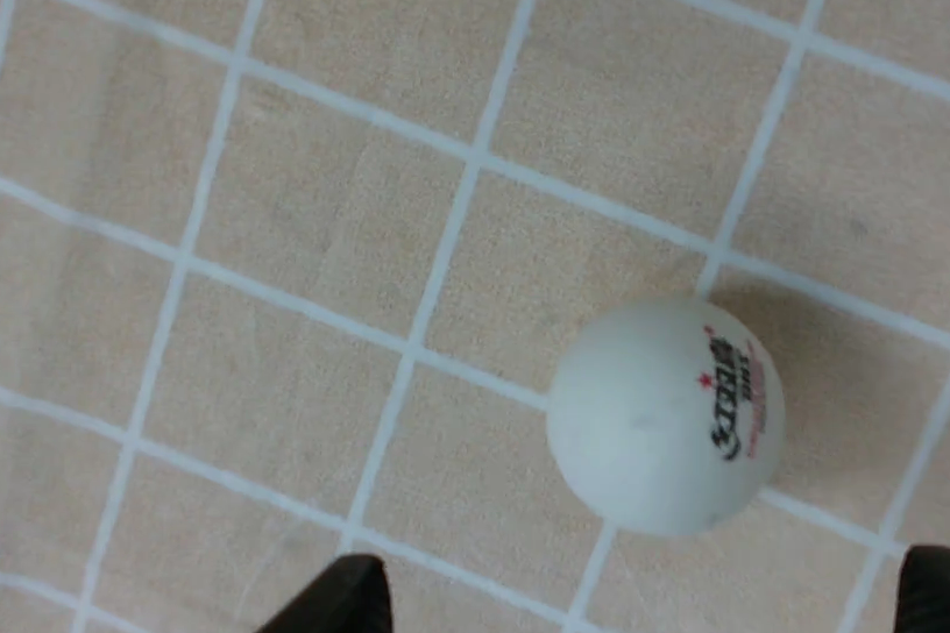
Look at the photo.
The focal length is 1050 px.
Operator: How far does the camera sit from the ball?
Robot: 16.0cm.
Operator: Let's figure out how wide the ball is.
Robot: 3.8cm.
